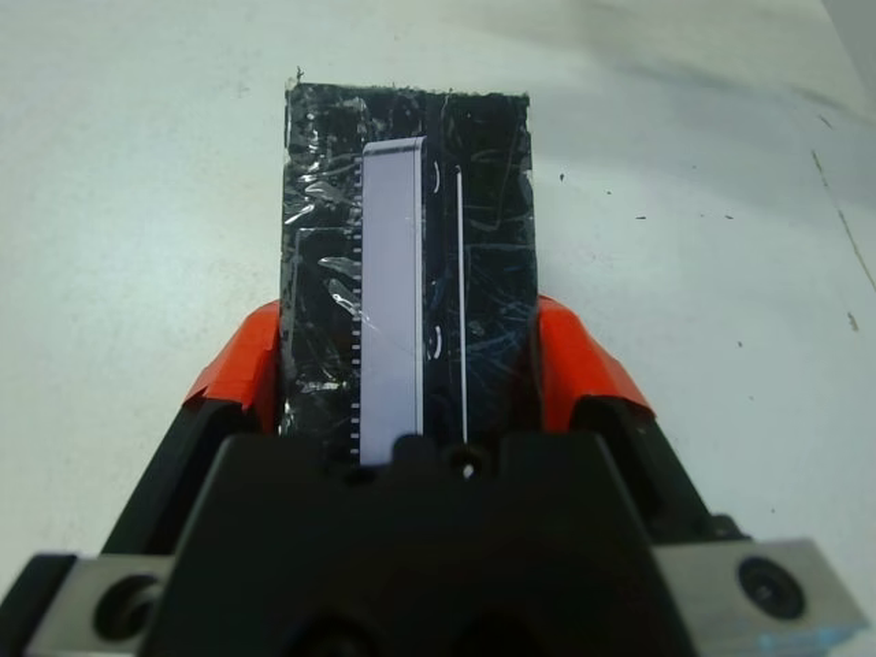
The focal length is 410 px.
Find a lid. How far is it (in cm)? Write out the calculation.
Pixel: (407, 247)
Endpoints: (281, 273), (535, 273)
Span in pixels = 535 - 281 = 254 px
Physical span ~ 6.4 cm
Distance = focal length * physical span / span in pixels = 410 * 6.4 / 254 = 10.3 cm
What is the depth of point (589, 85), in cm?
16.6
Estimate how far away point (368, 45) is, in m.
0.154
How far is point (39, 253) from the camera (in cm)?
11.2
